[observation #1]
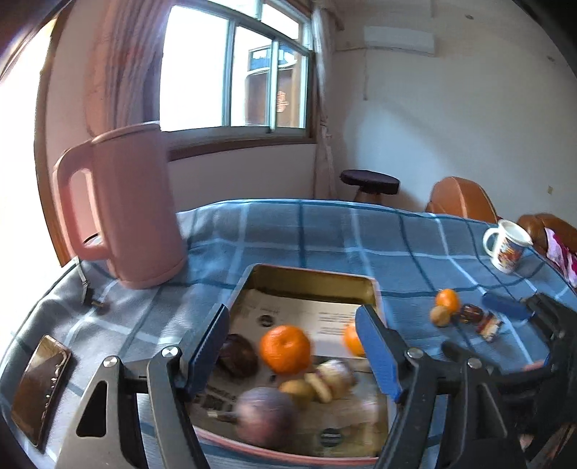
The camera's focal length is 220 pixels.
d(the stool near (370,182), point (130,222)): 206.0 cm
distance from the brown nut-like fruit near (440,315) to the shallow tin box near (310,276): 17.6 cm
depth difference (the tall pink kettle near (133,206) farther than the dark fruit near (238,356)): 7.8 cm
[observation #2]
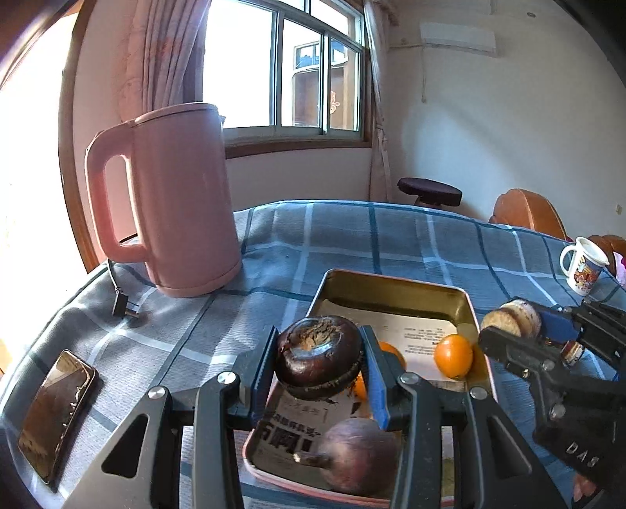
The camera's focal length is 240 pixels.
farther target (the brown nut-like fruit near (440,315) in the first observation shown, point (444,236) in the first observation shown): point (444,236) in the first observation shown
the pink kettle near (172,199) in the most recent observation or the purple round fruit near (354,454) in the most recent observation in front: the purple round fruit
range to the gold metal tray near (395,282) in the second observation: 23.5 cm
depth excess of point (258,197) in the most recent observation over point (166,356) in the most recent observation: 107.5 cm
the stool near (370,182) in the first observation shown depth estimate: 198.6 cm
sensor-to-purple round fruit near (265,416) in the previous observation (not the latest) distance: 10.3 cm
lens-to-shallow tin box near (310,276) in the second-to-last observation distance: 26.1 cm
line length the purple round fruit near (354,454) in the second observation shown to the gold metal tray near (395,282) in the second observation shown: 17.4 cm
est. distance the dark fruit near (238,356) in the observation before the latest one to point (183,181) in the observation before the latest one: 112.8 cm
